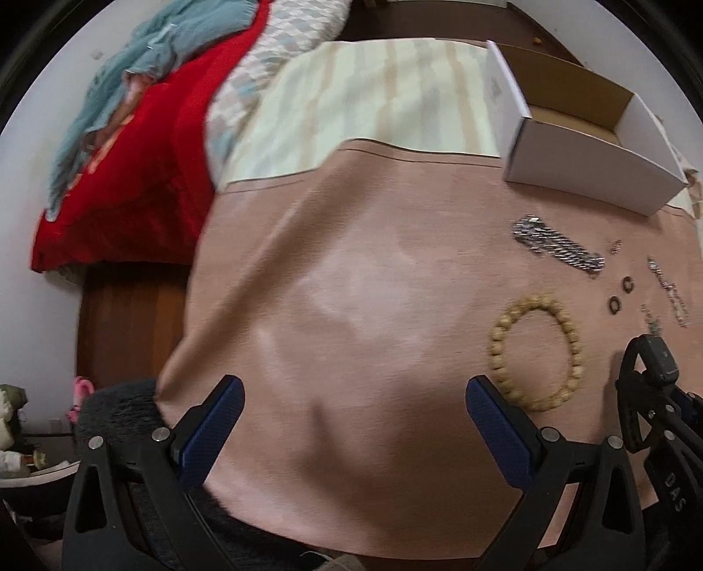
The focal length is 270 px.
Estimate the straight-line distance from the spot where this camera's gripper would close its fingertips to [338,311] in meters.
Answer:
0.060

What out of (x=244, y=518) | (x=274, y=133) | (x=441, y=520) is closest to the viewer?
(x=441, y=520)

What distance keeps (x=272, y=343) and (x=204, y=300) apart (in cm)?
8.6

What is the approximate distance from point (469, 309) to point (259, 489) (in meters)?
0.212

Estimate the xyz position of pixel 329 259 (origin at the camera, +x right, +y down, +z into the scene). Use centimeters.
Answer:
(-1.7, -2.7, 19.1)

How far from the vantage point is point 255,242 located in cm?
21.1

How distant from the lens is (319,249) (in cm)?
19.2

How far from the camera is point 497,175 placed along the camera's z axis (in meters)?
0.176

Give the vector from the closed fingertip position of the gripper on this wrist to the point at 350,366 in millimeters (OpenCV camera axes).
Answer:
(-1, 10, 45)

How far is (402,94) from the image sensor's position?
0.671 feet

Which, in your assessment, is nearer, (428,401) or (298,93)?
(428,401)

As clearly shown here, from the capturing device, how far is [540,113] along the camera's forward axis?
6.84 inches

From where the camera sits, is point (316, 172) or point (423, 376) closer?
point (423, 376)

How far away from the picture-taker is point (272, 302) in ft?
0.635

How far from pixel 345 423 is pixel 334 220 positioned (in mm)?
143

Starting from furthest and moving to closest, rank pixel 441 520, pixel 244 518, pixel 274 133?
pixel 274 133 > pixel 244 518 > pixel 441 520

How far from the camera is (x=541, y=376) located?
14.3 cm

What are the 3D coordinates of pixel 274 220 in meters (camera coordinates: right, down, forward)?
(-0.065, -0.064, 0.209)

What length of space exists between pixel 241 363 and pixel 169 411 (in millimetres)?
105

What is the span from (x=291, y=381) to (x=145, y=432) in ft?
0.463

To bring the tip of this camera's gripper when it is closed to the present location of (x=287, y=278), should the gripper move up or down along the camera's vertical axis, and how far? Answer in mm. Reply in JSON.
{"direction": "up", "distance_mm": 49}

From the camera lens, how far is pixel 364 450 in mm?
161

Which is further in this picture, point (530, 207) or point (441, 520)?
point (530, 207)

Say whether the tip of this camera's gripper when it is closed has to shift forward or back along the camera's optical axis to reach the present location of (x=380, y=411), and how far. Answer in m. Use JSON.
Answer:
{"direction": "forward", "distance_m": 0.034}

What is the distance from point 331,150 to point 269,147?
0.082 meters

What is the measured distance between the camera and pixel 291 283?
19.3 centimetres

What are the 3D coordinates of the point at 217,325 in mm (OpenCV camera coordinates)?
(-104, 21, 188)
